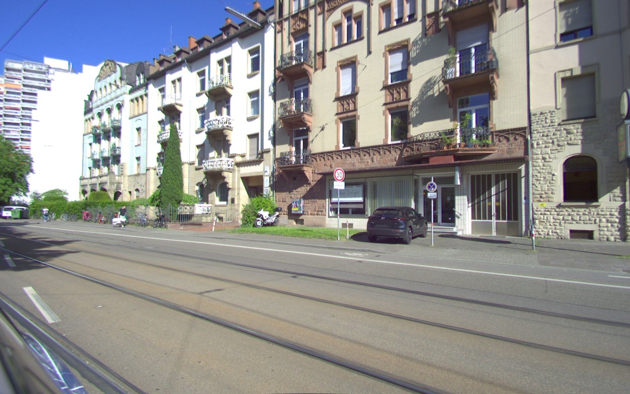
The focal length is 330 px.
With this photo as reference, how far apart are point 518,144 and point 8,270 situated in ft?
62.6

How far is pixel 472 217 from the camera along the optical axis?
665 inches

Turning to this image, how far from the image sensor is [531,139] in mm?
15222

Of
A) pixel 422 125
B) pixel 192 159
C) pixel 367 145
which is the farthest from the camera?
pixel 192 159

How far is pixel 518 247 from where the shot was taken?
12.1 meters

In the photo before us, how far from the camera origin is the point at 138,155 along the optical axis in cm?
3881

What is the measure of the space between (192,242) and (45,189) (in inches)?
2869

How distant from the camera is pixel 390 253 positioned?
12.0 meters

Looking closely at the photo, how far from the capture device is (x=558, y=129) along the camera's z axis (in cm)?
1462

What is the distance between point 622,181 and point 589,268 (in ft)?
23.3

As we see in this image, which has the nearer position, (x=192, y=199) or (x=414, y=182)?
(x=414, y=182)

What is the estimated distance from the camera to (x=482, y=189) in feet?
54.6

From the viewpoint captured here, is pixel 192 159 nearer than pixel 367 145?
No

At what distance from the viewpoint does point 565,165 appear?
48.1 feet

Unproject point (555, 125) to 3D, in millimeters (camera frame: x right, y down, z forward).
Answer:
(10990, -3056, 14683)

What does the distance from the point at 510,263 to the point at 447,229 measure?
22.8 feet

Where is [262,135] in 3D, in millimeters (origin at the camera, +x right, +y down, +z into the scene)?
(-3838, -4687, 26176)

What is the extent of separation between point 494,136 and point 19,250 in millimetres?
20431

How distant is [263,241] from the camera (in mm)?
15473

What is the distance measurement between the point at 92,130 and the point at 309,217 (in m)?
42.3

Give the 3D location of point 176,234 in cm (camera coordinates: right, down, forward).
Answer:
(-826, 230, 2025)

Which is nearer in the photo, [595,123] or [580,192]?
[595,123]

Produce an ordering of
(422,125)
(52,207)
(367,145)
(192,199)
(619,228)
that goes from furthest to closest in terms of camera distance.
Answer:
1. (52,207)
2. (192,199)
3. (367,145)
4. (422,125)
5. (619,228)
